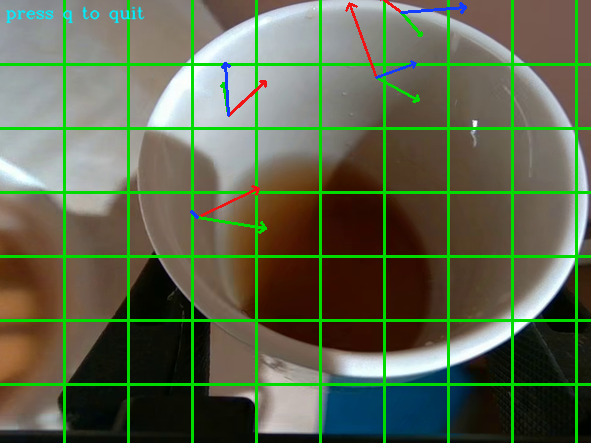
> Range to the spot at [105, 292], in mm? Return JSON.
{"estimate_mm": 228}
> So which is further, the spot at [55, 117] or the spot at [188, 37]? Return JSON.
{"estimate": "spot at [188, 37]"}
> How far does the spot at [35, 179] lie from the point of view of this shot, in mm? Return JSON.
{"estimate_mm": 219}
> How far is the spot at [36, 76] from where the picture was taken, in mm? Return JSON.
{"estimate_mm": 231}
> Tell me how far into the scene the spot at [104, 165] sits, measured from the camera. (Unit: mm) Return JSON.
{"estimate_mm": 244}
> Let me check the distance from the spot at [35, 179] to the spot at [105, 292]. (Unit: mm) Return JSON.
{"estimate_mm": 72}
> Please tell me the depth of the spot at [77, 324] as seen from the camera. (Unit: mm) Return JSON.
{"estimate_mm": 214}
